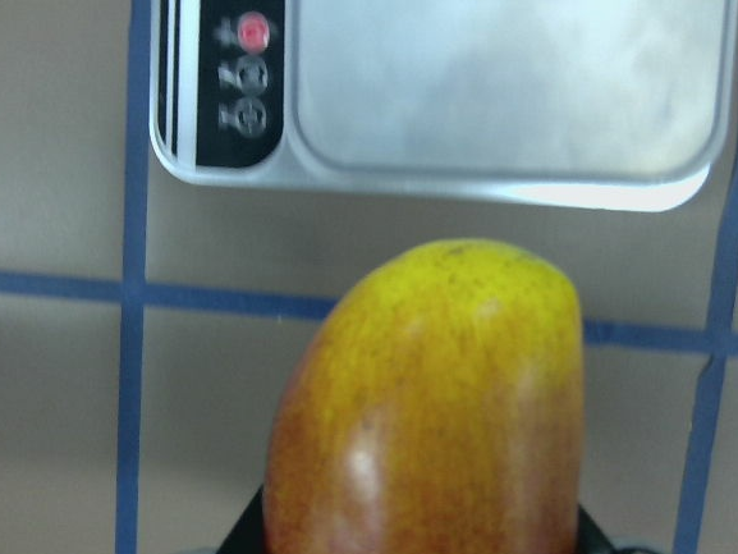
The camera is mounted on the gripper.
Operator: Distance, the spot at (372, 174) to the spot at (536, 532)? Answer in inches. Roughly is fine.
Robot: 5 inches.
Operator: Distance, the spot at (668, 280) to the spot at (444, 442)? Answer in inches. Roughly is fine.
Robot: 7 inches.
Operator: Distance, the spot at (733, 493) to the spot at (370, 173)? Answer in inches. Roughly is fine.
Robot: 8 inches.
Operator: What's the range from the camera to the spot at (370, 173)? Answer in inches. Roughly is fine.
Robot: 8 inches.
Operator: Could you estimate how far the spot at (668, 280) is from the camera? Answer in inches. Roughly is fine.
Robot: 9 inches.
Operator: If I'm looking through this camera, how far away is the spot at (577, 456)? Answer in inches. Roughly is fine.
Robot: 4 inches.
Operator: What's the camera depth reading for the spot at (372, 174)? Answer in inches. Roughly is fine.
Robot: 8 inches.
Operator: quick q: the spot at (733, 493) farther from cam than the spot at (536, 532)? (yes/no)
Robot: Yes.
